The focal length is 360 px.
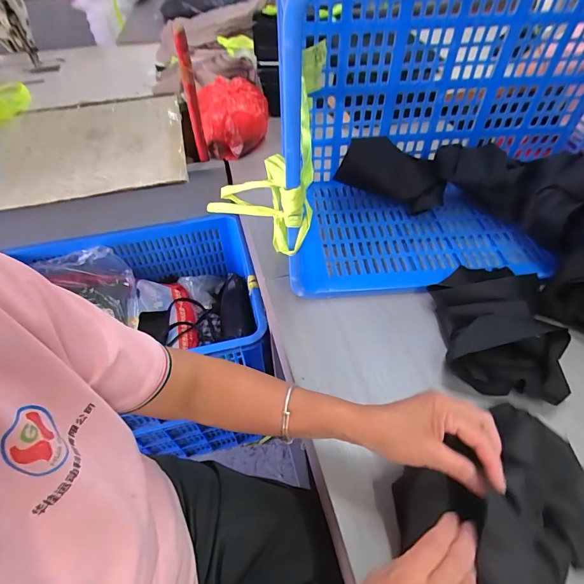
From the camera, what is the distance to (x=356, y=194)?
2.455 feet

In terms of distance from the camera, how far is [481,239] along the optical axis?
2.193 ft

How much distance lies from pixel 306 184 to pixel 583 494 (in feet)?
1.546

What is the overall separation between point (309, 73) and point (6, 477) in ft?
2.106

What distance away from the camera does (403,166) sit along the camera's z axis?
0.680 meters

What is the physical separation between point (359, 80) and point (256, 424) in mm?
582

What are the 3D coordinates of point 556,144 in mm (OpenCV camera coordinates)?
(546, -303, 740)

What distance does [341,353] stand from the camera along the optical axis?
1.899ft

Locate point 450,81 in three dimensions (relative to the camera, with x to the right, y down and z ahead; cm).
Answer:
(28.4, -37.8, 64.5)

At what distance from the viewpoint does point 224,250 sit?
1017 millimetres

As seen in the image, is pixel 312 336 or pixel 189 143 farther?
pixel 189 143

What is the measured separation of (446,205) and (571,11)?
34.5 centimetres

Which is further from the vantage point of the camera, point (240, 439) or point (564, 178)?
point (240, 439)

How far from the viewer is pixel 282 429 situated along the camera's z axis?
1.304 ft

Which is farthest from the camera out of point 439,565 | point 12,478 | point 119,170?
point 119,170

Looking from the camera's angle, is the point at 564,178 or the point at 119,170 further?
the point at 119,170

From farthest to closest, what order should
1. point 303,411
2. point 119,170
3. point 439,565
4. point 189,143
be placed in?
1. point 189,143
2. point 119,170
3. point 303,411
4. point 439,565

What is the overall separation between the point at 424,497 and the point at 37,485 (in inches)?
13.07

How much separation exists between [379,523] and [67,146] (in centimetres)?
103.8

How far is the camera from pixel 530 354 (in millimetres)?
500

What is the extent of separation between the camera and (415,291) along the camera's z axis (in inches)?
23.54

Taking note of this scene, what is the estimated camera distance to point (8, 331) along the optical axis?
0.211m

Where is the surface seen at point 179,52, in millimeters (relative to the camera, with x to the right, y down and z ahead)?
(-193, -412, 618)
